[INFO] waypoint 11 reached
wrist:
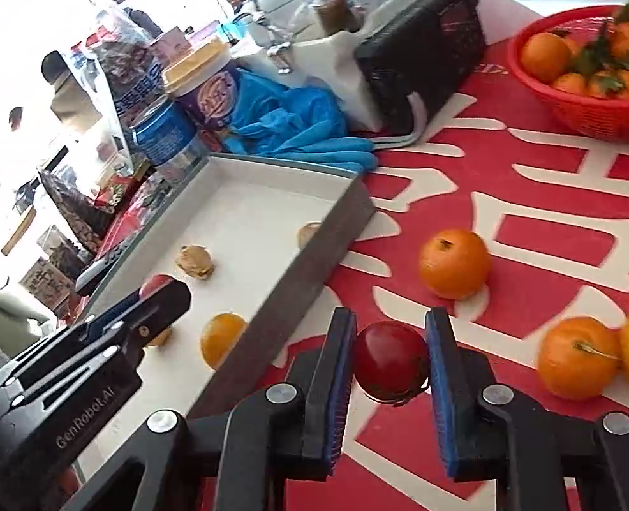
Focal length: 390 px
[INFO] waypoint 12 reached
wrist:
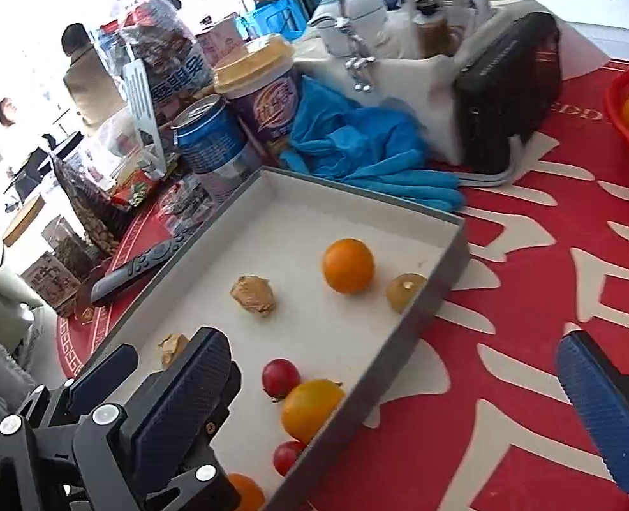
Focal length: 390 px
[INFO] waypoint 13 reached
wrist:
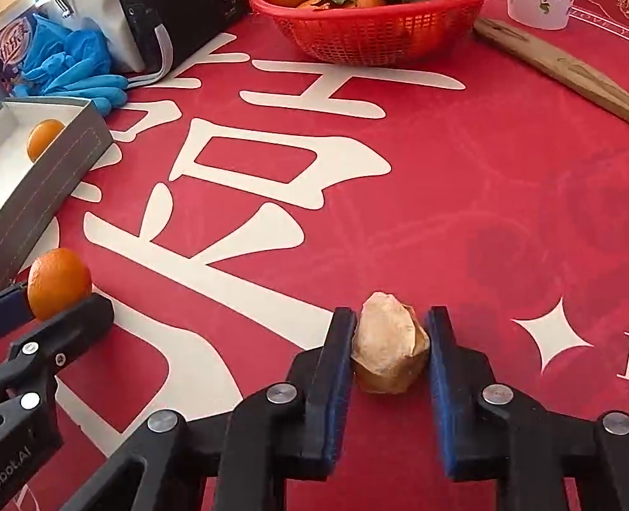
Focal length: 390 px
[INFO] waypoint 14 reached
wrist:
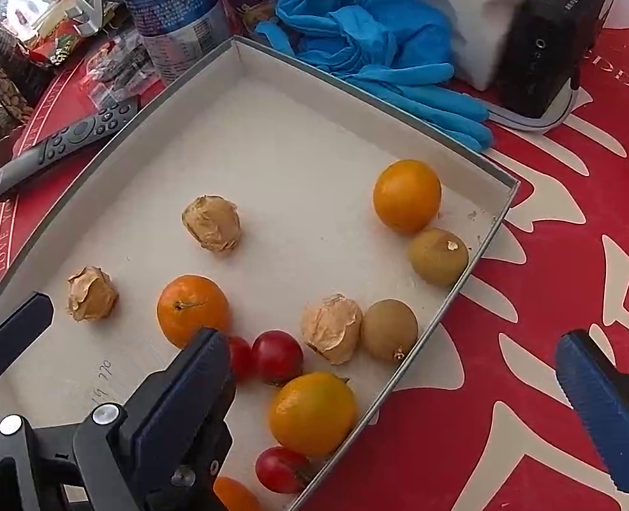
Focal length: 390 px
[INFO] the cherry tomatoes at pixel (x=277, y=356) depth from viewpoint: 16 cm
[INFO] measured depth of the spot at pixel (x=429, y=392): 17 cm
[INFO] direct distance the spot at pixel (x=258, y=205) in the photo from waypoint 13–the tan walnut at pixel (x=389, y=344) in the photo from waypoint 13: 10 cm
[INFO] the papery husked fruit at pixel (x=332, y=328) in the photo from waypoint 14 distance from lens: 17 cm
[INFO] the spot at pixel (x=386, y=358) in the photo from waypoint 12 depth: 20 cm
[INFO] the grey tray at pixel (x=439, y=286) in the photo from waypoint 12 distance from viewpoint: 22 cm
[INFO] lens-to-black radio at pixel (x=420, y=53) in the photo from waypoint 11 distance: 27 cm
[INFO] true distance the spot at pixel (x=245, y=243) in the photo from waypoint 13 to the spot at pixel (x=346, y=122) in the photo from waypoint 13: 8 cm
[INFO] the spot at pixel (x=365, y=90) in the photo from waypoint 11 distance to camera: 30 cm
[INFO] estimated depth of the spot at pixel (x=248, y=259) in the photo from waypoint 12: 33 cm
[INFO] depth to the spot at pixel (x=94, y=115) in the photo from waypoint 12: 171 cm
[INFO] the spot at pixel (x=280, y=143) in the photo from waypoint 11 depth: 35 cm
